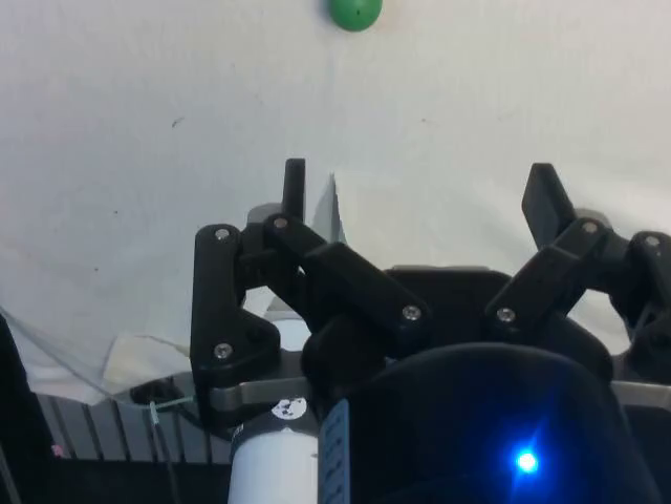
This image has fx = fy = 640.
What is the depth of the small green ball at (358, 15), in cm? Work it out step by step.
Physical size ≈ 3.6 cm
Endpoints: (331, 15), (379, 15)
Size in pixels = 379 − 331 = 48 px
Distance from the camera = focal length × physical size / size in pixels = 640 × 3.6 / 48 = 48.0 cm
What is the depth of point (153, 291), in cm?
72.9
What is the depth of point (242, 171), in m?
0.62
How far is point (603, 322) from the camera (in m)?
0.75
